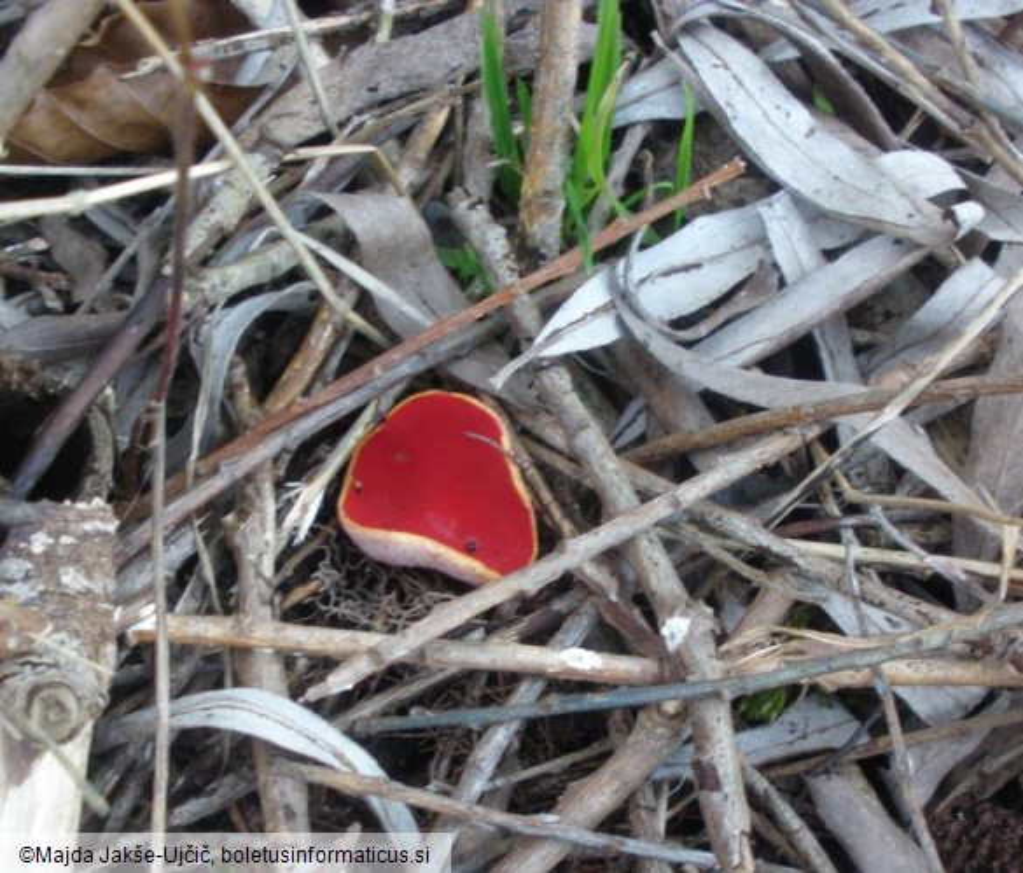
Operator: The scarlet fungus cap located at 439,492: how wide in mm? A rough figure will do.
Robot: 34
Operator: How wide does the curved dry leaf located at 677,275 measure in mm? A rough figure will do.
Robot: 13
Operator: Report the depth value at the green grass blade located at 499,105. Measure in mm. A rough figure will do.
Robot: 320
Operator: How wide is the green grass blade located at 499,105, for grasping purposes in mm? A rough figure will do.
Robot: 4
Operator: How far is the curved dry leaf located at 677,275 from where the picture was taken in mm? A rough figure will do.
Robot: 323
